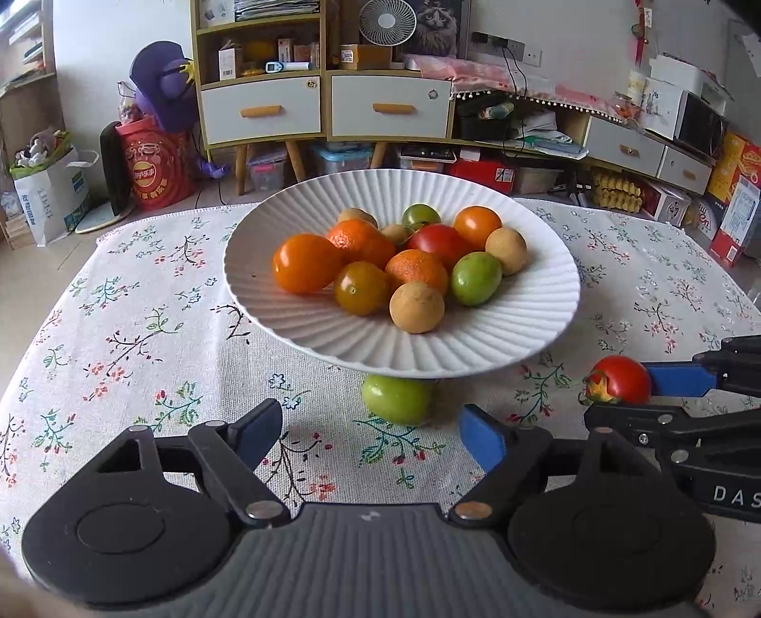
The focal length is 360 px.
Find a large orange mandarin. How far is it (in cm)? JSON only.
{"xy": [360, 241], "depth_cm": 19.2}
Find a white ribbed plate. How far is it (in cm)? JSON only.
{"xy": [532, 307], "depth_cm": 17.2}
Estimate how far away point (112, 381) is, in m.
0.167
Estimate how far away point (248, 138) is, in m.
0.916
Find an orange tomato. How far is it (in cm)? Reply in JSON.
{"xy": [474, 222], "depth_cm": 21.1}
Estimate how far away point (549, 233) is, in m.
0.211
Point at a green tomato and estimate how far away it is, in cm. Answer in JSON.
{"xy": [476, 275], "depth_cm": 18.1}
